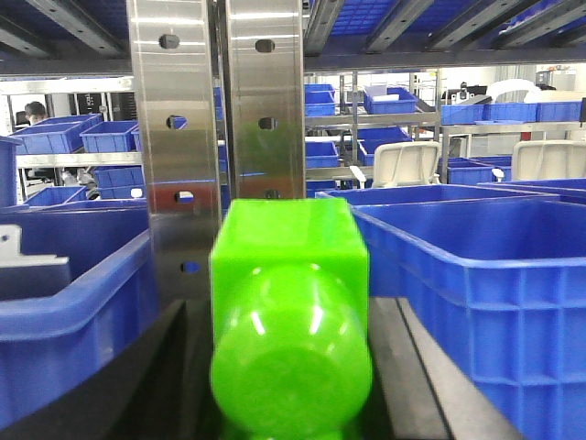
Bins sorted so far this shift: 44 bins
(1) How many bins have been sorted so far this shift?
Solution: 44 bins
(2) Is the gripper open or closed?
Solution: I can't tell for sure, as the dark parts at the bottom of the view are too blurry.
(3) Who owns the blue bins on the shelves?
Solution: The photo can't tell me who owns them.
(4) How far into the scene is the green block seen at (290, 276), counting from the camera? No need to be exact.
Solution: Approximately 9 centimetres
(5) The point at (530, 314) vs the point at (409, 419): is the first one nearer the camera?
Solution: No
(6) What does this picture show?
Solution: A bright green object is seen up close in front of the camera, with blue bins, metal posts and shelves of more blue bins behind it.
